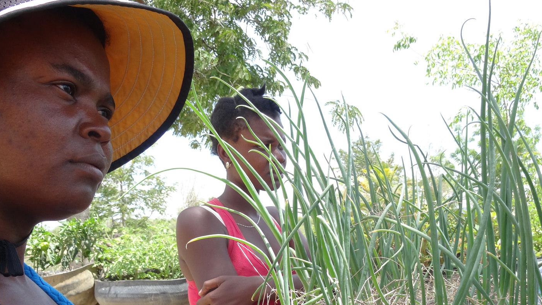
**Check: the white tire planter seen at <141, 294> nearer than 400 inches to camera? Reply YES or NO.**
YES

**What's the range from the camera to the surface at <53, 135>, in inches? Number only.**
34.5

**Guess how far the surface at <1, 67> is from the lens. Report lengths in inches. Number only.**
33.9

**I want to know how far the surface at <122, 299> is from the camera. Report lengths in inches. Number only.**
175.0

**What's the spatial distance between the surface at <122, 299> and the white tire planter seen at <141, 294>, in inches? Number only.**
6.5

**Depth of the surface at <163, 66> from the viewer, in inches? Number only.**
46.5

